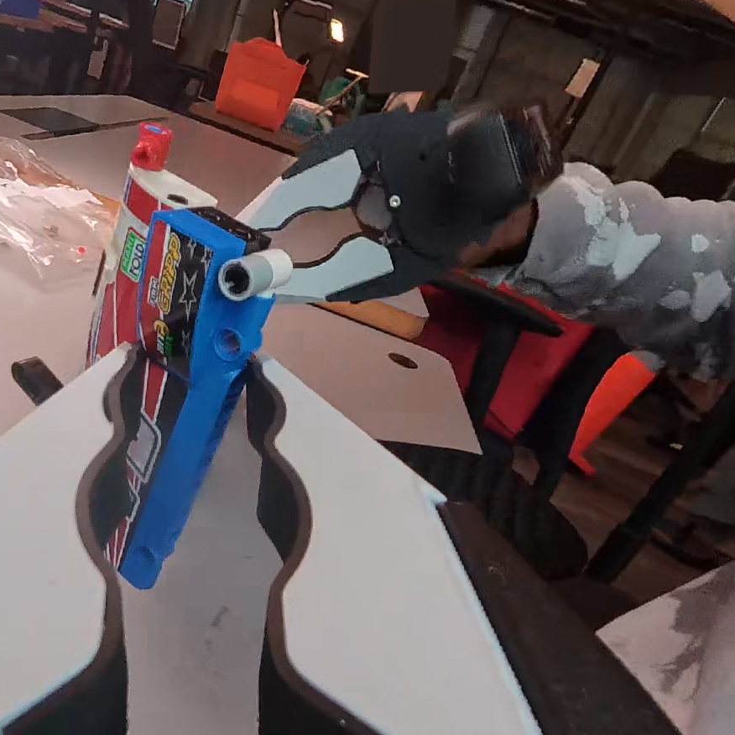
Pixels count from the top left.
[request] The sleeve at (697, 284) is less than 200 mm from camera, true? Answer yes or no.
[reply] no
[request] Of the brick-built car model at (179, 405) and the surface at (230, 717), which is a longer way from the camera? Answer in a sentence.
[reply] Of the pair the brick-built car model at (179, 405) and the surface at (230, 717), the one farther out is the surface at (230, 717).
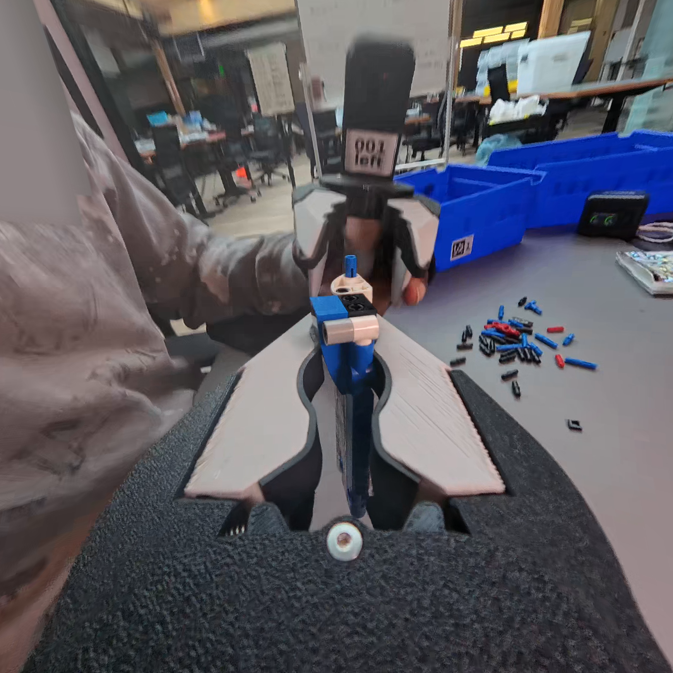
[request] The blue pin at (350, 265) is less than 300 mm from camera, true? Answer yes or no.
[reply] yes
[request] Of the black block at (358, 303) and the booklet at (672, 271), which is a longer way from the camera? Answer in a sentence.
[reply] Of the pair the black block at (358, 303) and the booklet at (672, 271), the one farther out is the booklet.
